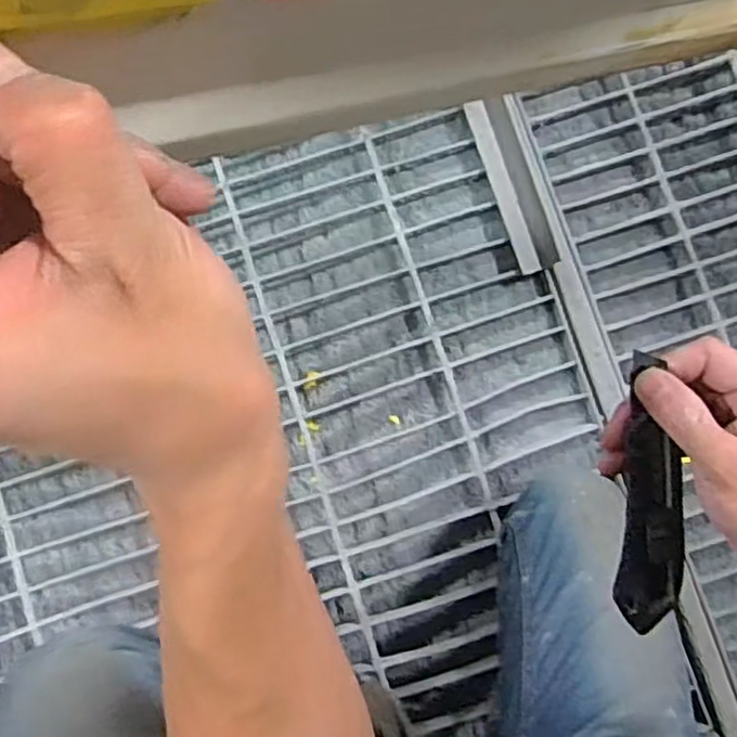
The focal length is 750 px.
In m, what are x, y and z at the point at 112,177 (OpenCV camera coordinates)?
(-0.051, -0.038, 0.148)

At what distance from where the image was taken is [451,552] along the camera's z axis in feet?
3.040

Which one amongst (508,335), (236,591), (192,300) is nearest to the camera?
(192,300)

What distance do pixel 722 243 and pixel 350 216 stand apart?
1.598 ft

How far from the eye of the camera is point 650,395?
1.206 ft

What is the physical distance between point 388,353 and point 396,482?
0.537 feet

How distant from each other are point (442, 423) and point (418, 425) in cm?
3.0

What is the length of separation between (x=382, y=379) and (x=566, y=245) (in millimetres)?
281

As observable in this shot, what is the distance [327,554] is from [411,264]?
0.384 meters

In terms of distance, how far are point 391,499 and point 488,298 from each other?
0.281 metres

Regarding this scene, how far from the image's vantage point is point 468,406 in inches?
36.72

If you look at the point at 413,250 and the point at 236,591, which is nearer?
the point at 236,591

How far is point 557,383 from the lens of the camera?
0.913 meters

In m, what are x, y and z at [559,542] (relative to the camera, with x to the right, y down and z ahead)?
(0.192, 0.174, 0.749)

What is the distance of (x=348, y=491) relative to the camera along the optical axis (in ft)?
3.128

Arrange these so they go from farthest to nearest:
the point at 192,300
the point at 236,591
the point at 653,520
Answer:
the point at 653,520
the point at 236,591
the point at 192,300

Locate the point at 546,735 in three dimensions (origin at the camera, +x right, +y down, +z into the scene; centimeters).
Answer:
(15.7, 32.4, 66.0)

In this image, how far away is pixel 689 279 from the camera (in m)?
0.932

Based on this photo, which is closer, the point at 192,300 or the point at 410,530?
the point at 192,300

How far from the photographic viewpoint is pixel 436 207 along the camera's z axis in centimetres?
94.3

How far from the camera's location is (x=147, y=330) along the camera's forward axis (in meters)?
0.162

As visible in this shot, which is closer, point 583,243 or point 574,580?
point 574,580

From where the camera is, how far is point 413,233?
936mm
